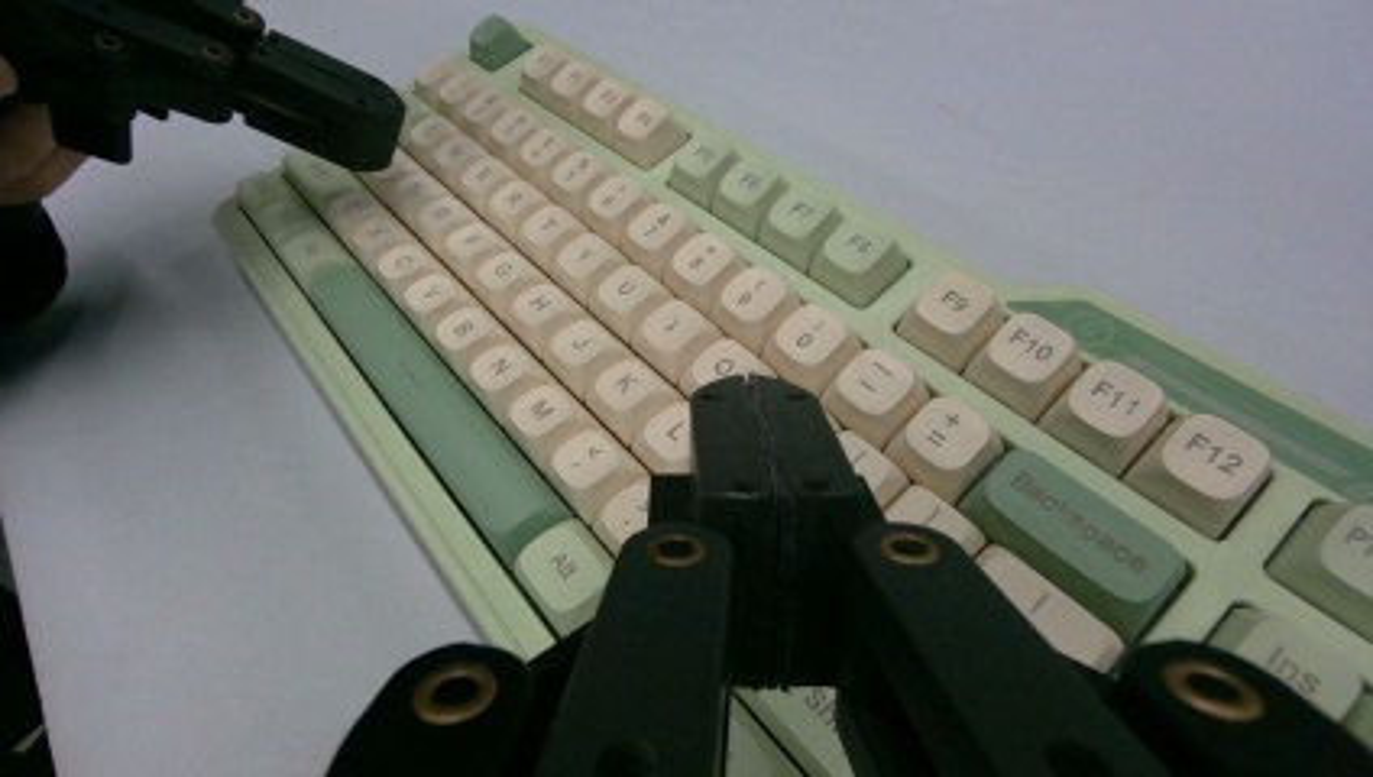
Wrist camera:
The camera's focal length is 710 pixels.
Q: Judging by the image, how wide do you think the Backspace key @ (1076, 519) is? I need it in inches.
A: I'd estimate 0.7 in.
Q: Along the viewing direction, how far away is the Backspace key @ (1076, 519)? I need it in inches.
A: I'd say 5.1 in.
